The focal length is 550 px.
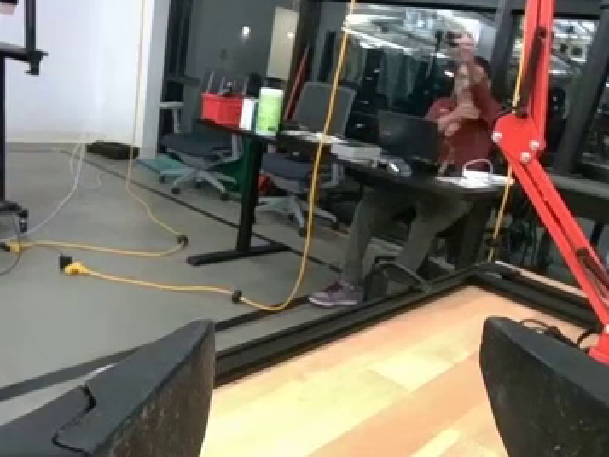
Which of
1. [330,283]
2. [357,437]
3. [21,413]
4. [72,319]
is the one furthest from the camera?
[330,283]

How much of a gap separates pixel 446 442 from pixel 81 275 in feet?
7.71

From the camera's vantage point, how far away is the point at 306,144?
2.37 metres

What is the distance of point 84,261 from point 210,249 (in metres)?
0.71

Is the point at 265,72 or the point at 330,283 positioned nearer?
the point at 330,283

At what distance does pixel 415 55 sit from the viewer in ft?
12.11

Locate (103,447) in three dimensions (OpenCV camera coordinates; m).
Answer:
(-0.022, 0.024, 0.060)

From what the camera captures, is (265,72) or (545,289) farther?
(265,72)

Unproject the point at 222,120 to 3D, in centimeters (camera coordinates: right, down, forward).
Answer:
(-38.7, -50.9, 262.9)

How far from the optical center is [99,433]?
61 mm

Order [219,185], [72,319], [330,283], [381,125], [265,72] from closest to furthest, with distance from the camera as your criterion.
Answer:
1. [72,319]
2. [381,125]
3. [330,283]
4. [219,185]
5. [265,72]

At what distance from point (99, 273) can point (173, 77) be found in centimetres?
262.0

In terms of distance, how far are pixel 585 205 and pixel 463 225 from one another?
1.19m

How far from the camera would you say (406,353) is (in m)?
0.55

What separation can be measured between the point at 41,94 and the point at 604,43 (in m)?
4.03

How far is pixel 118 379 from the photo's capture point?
0.248 ft

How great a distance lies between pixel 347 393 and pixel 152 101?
175.44 inches

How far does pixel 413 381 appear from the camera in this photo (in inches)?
19.80

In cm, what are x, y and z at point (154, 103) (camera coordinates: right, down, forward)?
(-123.4, -102.7, 456.9)

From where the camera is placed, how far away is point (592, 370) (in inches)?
3.15

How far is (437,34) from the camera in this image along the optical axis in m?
3.77

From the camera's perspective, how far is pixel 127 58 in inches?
175.74

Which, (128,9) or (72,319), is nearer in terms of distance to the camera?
(72,319)
